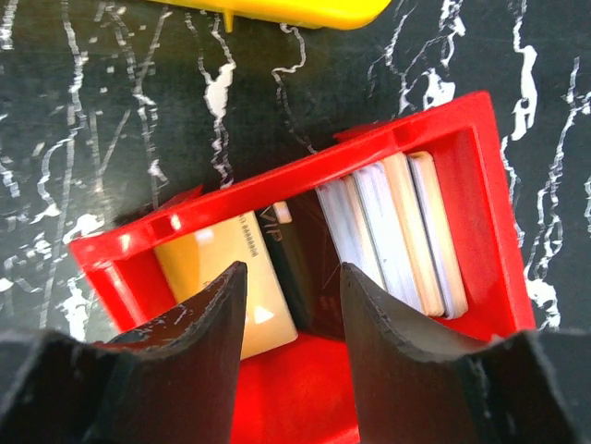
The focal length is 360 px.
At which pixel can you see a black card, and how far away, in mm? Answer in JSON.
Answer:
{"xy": [300, 263], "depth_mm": 195}

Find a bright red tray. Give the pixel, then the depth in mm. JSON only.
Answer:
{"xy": [305, 176], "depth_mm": 127}

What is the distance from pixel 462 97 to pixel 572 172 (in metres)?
0.153

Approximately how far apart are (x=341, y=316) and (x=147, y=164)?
132 millimetres

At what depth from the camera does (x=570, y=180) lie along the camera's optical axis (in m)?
0.228

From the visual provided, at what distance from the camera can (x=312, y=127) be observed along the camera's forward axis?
199mm

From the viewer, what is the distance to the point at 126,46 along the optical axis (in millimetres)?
178

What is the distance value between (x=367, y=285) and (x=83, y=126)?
6.41 inches

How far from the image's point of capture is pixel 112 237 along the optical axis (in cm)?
12.1

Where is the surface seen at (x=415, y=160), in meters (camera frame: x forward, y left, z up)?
(0.163, -0.052, 0.029)

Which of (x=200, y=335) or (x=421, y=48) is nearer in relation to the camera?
(x=200, y=335)

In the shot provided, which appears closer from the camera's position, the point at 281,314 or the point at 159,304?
the point at 159,304

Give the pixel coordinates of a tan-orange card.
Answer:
[217,267]

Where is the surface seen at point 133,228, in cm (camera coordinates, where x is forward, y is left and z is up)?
(12.1, 5.6, -0.1)

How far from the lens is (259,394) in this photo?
0.186 meters

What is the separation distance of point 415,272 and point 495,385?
0.450 feet

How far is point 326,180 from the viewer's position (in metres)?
0.129

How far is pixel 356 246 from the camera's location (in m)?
0.167

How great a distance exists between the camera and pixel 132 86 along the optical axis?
182mm

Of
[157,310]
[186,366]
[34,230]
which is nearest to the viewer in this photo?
[186,366]
